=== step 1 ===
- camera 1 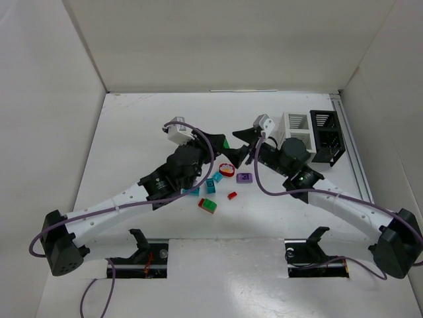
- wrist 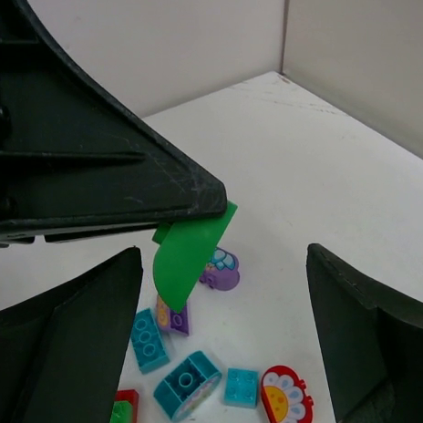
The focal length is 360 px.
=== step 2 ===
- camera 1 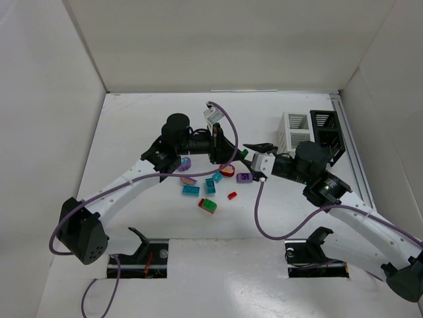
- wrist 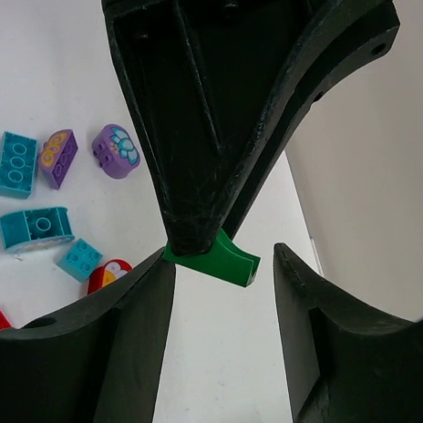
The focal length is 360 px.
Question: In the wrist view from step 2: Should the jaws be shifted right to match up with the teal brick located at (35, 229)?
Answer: No

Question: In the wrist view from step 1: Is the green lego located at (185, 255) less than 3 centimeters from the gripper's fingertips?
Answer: Yes

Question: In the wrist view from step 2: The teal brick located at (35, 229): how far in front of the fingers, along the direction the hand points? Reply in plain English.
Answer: 11.7 centimeters ahead.

